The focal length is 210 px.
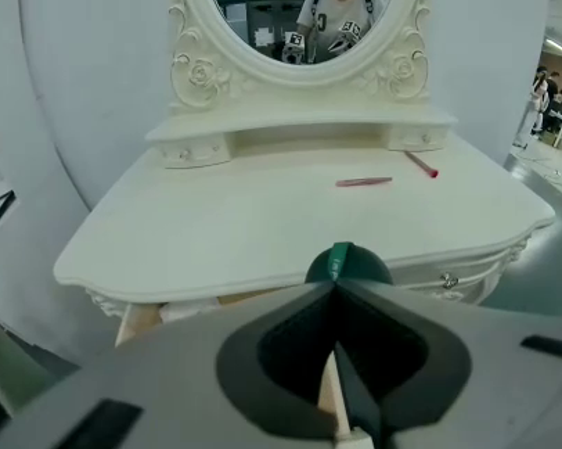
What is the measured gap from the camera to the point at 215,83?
434mm

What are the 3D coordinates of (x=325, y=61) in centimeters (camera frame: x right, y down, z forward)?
(9.2, -38.7, 39.5)

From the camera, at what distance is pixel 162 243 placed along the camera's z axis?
326 millimetres

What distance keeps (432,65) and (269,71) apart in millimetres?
452

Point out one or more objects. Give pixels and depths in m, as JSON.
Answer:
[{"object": "red stick", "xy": [421, 164], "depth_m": 0.374}, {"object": "pink hair clip", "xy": [366, 182], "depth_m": 0.361}]

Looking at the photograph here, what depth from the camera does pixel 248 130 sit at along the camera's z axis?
508 mm

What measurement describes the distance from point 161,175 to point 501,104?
111.8 centimetres

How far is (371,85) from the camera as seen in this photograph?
416mm

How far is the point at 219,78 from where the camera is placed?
426 millimetres

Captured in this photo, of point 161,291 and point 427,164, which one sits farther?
point 427,164

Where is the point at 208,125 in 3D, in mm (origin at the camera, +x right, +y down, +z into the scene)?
(-165, -205, 420)

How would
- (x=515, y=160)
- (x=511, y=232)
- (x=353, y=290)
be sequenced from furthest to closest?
(x=515, y=160), (x=511, y=232), (x=353, y=290)

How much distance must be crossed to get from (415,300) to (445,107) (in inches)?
27.27

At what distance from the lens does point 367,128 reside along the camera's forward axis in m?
0.481

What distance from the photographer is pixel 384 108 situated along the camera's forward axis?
0.413 metres

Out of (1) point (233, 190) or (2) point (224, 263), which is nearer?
(2) point (224, 263)

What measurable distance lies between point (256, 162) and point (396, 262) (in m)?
0.352

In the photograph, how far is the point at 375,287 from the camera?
0.319 feet
